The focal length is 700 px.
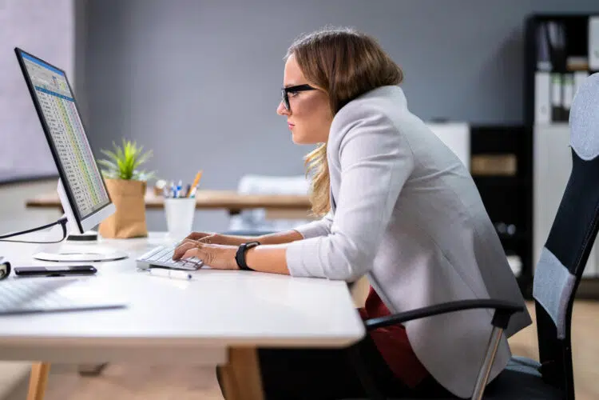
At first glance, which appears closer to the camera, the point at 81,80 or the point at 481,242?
the point at 481,242

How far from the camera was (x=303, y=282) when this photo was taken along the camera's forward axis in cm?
127

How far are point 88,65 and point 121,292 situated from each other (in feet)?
14.3

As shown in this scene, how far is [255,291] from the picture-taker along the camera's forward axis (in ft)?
3.90

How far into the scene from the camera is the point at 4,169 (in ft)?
12.0

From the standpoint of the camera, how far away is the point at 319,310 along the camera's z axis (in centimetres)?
104

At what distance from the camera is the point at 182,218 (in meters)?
2.06

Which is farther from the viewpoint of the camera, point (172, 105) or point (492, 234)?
point (172, 105)

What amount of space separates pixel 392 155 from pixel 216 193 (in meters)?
2.64

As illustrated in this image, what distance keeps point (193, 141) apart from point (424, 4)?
6.46 ft

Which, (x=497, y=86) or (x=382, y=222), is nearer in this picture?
(x=382, y=222)

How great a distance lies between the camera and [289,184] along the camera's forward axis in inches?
193

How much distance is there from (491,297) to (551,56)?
3.73 metres

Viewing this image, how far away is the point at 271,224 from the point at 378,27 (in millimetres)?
1694

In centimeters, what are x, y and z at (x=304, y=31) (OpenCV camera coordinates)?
(4, -124, 520)

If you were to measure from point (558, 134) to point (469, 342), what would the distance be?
370cm

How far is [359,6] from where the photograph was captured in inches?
203

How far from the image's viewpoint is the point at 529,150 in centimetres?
477

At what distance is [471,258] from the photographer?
53.1 inches

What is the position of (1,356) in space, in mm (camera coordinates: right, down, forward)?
(-390, 204, 922)

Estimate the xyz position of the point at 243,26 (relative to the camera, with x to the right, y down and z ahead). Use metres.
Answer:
(-0.41, -1.28, 5.20)
